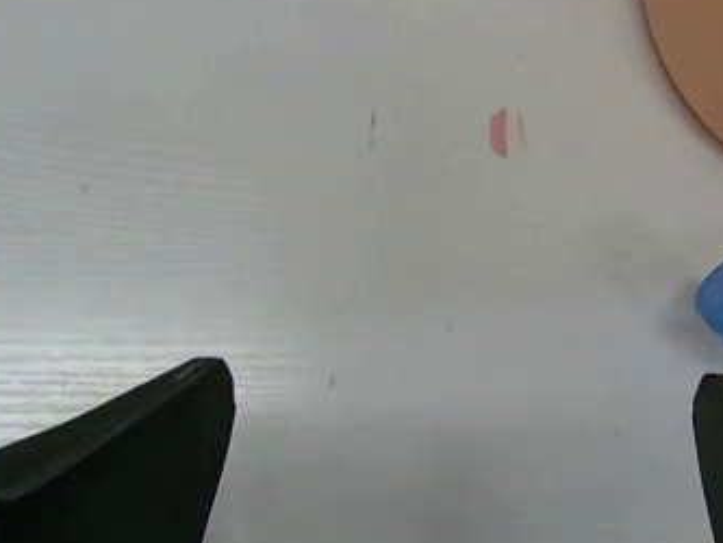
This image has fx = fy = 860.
Q1. Find the distance between the spot at (324, 124) and the camera. Use inches. Return JSON.
A1. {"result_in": 13.6}

Q2. what is distance of the spot at (51, 333) to the camera
Use inches. Return JSON.
A2. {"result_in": 12.5}

Q3. I want to know how far the spot at (29, 74) is from the camera. Use inches. Return JSON.
A3. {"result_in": 13.1}

Q4. Between the spot at (493, 407) and the spot at (29, 74), what's the distance? Use inches. Return JSON.
A4. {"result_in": 8.4}

Q5. Could you estimate how far the spot at (374, 446) is from the camera? Use inches. Return JSON.
A5. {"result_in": 12.9}

Q6. If I'm looking through this camera, how far away is the spot at (493, 407)? Use inches. Return JSON.
A6. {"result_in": 13.2}

Q7. From the spot at (324, 124), how far is the spot at (661, 170)? Use inches. Return JSON.
A7. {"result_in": 5.9}

